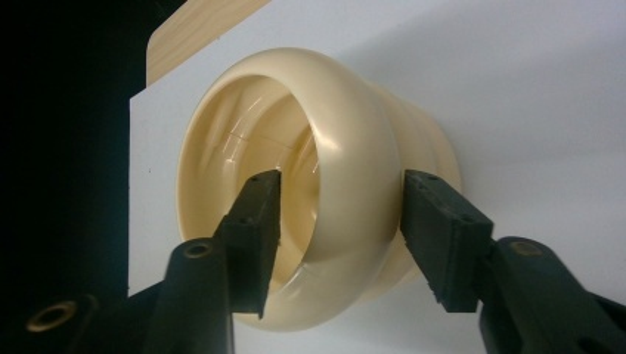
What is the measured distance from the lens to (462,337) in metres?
0.150

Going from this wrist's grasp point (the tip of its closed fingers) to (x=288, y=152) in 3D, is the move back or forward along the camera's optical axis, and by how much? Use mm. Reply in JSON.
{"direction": "forward", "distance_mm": 49}

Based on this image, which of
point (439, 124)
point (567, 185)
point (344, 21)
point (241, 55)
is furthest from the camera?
point (241, 55)

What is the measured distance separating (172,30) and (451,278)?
0.441 metres

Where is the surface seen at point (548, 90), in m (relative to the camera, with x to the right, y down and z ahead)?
(0.099, -0.036, 0.134)

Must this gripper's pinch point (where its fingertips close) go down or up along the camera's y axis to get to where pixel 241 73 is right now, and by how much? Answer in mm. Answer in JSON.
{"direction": "up", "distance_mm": 39}

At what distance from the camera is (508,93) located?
0.471 ft

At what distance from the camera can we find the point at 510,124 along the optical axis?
0.467 ft

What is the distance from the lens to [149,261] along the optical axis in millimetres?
359

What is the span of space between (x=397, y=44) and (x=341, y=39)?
0.041 metres

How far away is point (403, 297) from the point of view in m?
0.170

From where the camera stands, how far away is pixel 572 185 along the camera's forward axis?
12.7cm

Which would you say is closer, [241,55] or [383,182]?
[383,182]

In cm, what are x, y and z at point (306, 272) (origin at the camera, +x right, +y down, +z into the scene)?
(-0.2, 2.4, 8.0)

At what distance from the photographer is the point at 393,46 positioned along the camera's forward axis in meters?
0.182

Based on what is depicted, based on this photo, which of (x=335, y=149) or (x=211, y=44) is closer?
(x=335, y=149)

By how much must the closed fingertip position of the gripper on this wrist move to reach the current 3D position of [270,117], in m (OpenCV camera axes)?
(-0.026, -0.031, 0.021)

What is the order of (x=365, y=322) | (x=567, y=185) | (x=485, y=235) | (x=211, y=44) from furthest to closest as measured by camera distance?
(x=211, y=44) → (x=365, y=322) → (x=567, y=185) → (x=485, y=235)

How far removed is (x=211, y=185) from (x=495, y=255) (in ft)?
0.369

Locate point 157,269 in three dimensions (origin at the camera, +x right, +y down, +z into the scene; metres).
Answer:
(-0.168, 0.101, 0.346)

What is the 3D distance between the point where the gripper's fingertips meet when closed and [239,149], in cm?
5.5

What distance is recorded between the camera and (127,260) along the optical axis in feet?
1.455

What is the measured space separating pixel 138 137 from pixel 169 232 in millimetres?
140

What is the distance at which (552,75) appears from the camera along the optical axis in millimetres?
133

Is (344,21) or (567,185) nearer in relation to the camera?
(567,185)

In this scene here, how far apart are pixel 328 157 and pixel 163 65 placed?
40.6 centimetres

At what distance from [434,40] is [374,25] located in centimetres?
4.1
